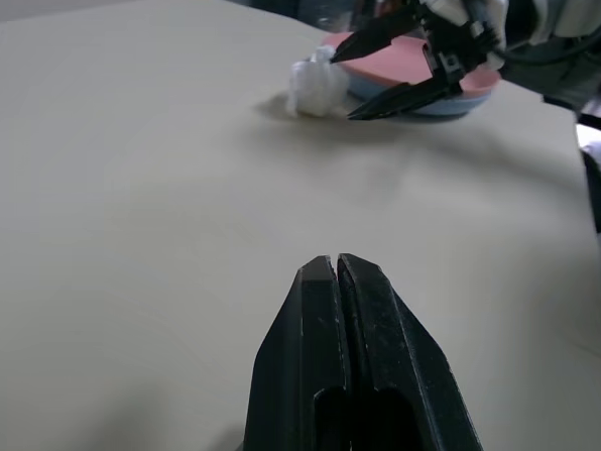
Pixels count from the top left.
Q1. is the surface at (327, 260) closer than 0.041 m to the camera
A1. No.

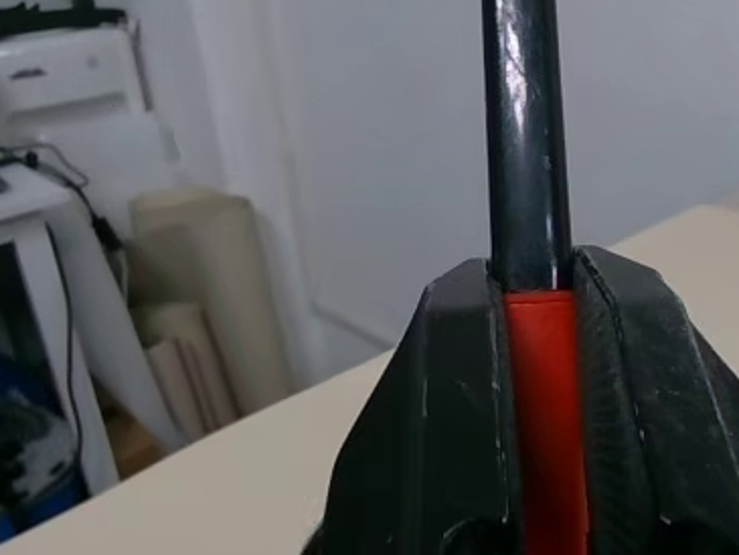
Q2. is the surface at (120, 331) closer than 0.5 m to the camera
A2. No.

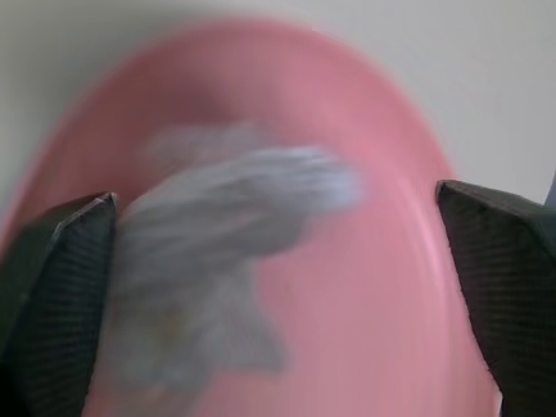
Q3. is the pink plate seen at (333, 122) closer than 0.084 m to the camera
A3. No.

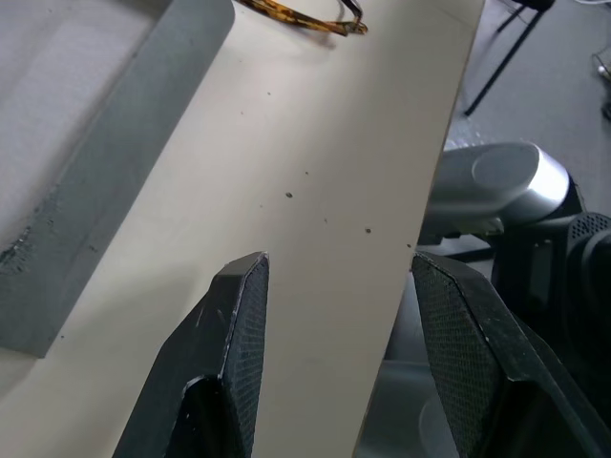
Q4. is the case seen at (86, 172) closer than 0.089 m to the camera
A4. No.

